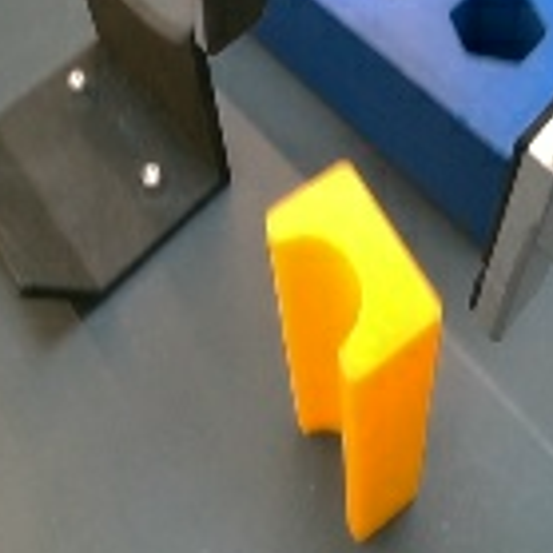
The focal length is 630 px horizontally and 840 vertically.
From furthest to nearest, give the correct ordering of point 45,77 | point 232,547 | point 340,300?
point 45,77, point 232,547, point 340,300

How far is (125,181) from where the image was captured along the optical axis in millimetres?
318

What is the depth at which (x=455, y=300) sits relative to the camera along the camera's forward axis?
10.77 inches

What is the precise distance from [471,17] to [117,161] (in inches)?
7.29

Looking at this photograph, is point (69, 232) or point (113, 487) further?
point (69, 232)

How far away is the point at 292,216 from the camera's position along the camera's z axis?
0.578 ft

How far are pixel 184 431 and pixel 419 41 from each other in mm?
164

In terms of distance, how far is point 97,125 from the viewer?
1.107 feet

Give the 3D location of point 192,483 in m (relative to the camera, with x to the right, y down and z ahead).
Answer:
(-0.033, 0.062, 0.252)

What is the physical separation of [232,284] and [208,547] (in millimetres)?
91

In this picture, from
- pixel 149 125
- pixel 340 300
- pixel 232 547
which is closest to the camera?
pixel 340 300

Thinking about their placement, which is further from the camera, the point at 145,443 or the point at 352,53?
the point at 352,53

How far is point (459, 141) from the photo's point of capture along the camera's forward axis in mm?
260

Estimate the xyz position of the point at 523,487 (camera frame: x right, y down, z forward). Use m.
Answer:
(0.095, 0.061, 0.235)

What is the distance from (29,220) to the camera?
0.298 m

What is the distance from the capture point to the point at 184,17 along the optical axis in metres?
0.380

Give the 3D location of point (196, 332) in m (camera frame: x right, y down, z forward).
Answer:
(-0.035, 0.019, 0.282)

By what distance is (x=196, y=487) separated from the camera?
0.251 metres

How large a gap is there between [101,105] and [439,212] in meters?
0.186

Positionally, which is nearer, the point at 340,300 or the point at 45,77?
the point at 340,300

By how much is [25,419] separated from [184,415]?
0.070 meters

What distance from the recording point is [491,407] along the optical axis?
9.84 inches

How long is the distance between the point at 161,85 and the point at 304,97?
0.253 ft
